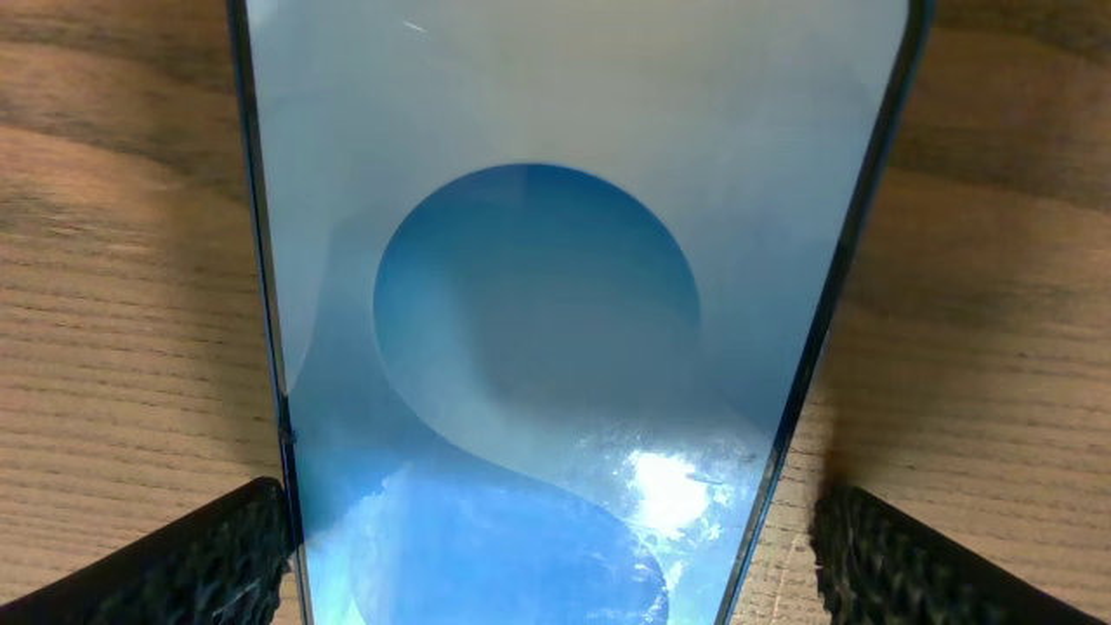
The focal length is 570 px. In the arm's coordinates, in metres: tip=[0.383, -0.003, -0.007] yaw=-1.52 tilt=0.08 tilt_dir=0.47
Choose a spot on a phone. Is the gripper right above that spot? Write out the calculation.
Phone: at (565, 176)
Where the gripper would land: (553, 513)
Offset right in the image ≈ 0.001 m
Offset up in the image ≈ 0.056 m
Image right, in the arm's axes = (cos(yaw), sin(yaw)) = (cos(-1.52), sin(-1.52)) = (0.051, -0.999)
Image up, in the arm's axes = (-sin(yaw), cos(yaw)) = (0.999, 0.051)
Move = offset right × image right + offset up × image up = 0.001 × (0.051, -0.999) + 0.056 × (0.999, 0.051) = (0.056, 0.002) m
Target = tip + move = (0.383, -0.003) + (0.056, 0.002) = (0.439, -0.001) m
Distance to move = √(0.056² + 0.002²) = 0.056 m
Lined up (within 0.02 m)? 0.056 ≥ 0.02, so no
